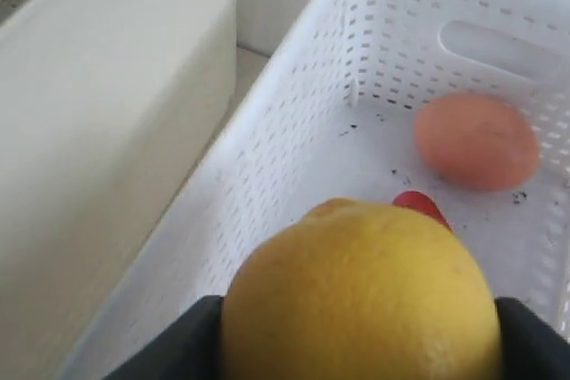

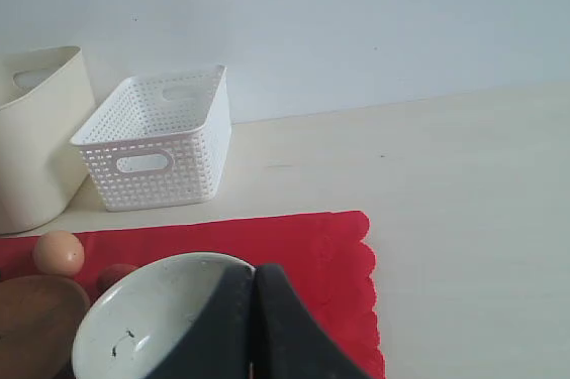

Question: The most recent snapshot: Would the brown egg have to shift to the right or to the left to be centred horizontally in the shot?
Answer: right

